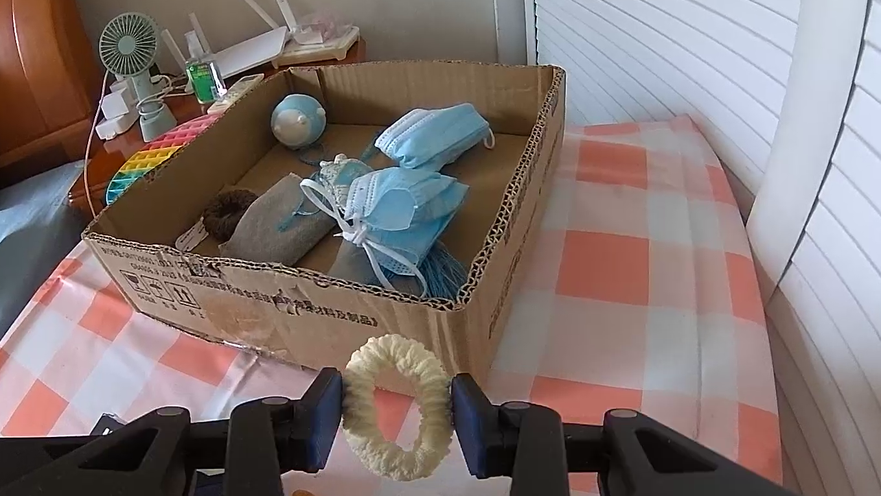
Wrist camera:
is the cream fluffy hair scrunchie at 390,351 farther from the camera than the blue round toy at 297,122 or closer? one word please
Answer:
closer
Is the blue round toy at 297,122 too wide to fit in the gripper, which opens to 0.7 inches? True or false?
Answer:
true
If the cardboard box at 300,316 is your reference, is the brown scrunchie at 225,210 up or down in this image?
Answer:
up
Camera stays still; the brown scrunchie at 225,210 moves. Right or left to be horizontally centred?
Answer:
right
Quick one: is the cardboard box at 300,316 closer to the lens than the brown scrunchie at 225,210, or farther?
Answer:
closer
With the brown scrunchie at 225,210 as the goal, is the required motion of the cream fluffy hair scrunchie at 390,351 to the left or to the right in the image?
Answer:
left
